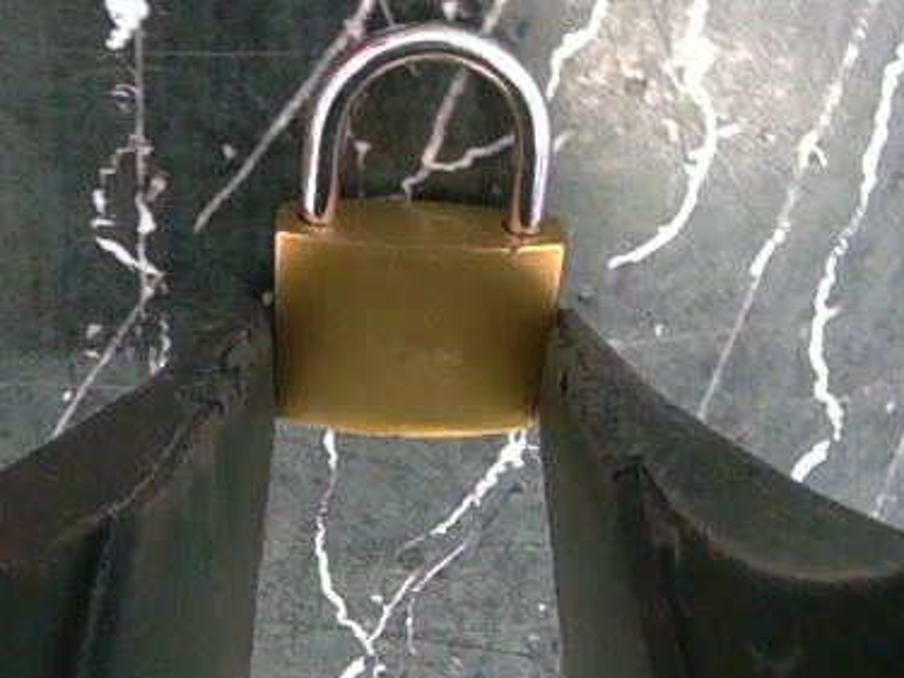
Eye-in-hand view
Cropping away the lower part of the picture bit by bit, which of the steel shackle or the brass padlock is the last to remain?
the steel shackle

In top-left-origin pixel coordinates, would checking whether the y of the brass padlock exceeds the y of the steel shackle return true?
yes

